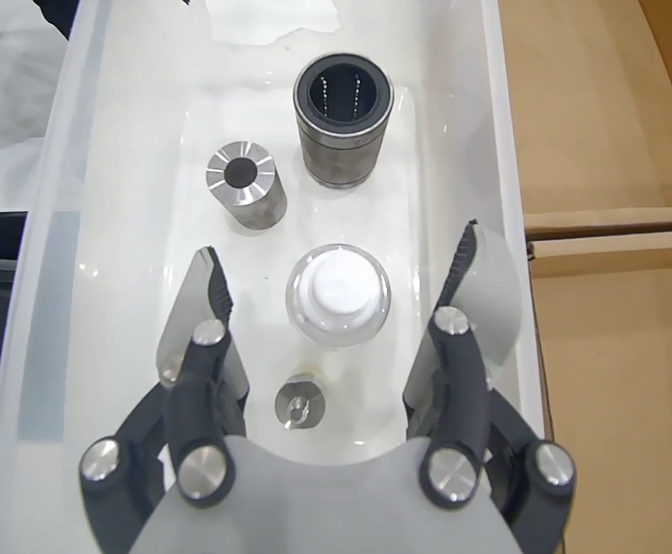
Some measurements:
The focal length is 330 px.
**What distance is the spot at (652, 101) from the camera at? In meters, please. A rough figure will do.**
0.23 m, roughly.

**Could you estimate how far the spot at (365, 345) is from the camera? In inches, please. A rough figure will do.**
The spot at (365, 345) sits about 8 in away.

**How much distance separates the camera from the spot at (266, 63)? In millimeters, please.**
The camera is 216 mm from the spot at (266, 63).

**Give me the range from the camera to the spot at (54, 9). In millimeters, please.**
Roughly 457 mm from the viewpoint.

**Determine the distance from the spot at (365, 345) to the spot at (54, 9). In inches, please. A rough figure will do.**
About 28 in apart.

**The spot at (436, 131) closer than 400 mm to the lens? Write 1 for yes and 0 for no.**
1

